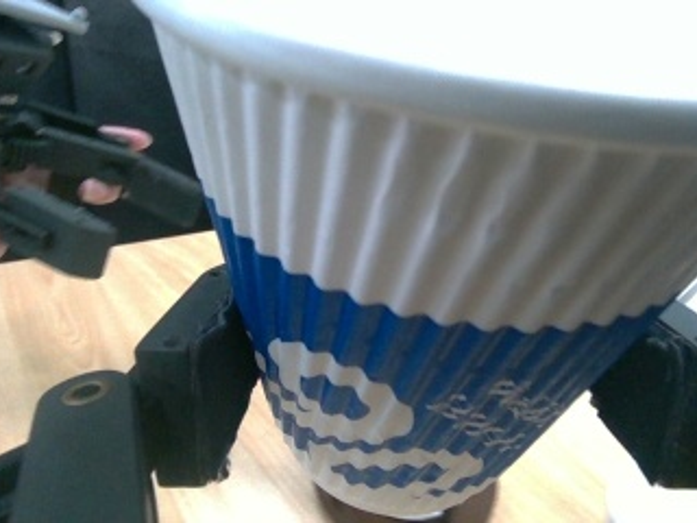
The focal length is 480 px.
Is the spot at (216, 256) farther from the camera than the spot at (231, 360)?
a. No
b. Yes
-> b
Answer this for the image: the spot at (695, 469) closer to the camera than the spot at (558, 439)?
a. No
b. Yes
-> b
Is the spot at (33, 166) more remote from the camera than the spot at (695, 136)?
a. Yes
b. No
-> a
distance from camera to the spot at (64, 223)?
a. 61 mm
b. 180 mm
c. 105 mm
d. 310 mm
-> b
So how far is the spot at (33, 166) from the spot at (216, 256)?
a. 303 mm
b. 610 mm
-> a
Between the spot at (558, 439) and the spot at (231, 360), what's the distance?
a. 308 mm
b. 176 mm
c. 100 mm
-> a
Determine the distance from the spot at (64, 223) to the spot at (695, 469).
a. 906 mm
b. 424 mm
c. 93 mm
d. 199 mm
-> d
